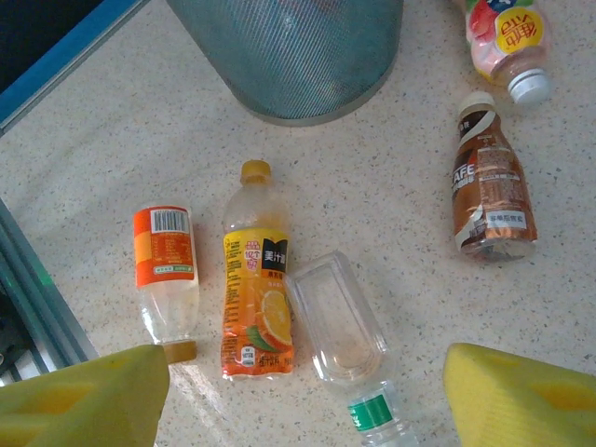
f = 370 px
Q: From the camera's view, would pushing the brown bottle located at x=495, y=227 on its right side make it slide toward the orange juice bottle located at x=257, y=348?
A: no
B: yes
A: B: yes
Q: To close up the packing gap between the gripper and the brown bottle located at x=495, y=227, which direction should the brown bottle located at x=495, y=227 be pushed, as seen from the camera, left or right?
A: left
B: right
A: A: left
